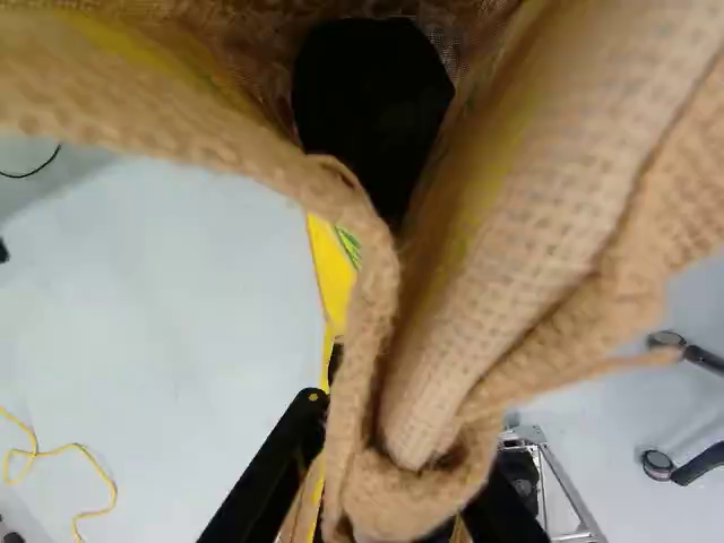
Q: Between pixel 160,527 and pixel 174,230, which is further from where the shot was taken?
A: Pixel 160,527.
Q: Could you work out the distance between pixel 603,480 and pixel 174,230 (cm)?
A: 144.5 cm.
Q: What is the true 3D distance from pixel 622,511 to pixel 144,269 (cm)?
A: 163.9 cm.
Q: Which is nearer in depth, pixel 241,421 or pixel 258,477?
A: Pixel 258,477.
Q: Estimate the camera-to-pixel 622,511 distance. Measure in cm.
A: 81.6 cm.
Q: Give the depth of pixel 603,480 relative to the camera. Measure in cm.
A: 79.4 cm.
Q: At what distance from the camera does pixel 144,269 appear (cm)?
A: 75.4 cm.
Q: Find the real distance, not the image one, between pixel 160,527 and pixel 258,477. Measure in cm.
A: 155.3 cm.
